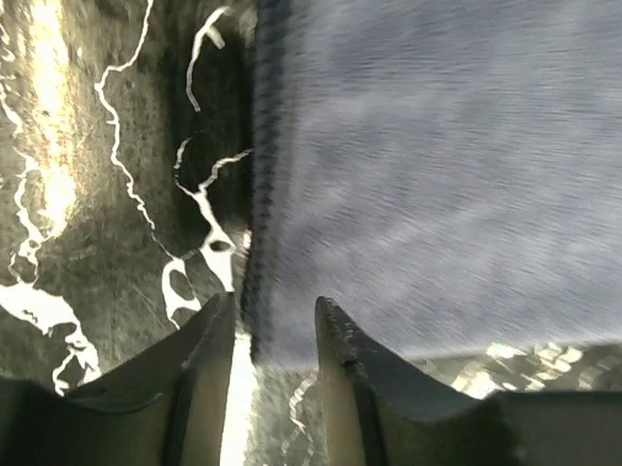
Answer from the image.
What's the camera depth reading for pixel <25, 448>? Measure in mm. roughly 31 millimetres
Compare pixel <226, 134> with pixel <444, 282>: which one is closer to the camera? pixel <226, 134>
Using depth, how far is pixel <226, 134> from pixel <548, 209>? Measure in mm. roughly 122 millimetres
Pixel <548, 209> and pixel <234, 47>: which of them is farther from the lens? pixel <548, 209>
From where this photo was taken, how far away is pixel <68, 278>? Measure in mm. roughly 149 millimetres
